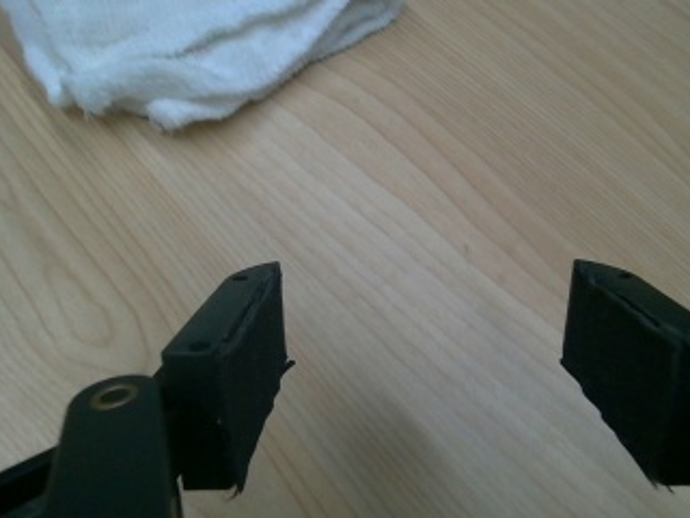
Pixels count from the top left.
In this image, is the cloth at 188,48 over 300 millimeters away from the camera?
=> No.
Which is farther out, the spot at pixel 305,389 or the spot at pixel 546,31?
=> The spot at pixel 546,31.
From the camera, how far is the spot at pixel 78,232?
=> Roughly 150 millimeters.
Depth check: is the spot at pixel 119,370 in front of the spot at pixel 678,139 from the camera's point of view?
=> Yes.
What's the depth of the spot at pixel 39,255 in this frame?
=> Roughly 145 millimeters.
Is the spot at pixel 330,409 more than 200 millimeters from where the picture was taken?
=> No.
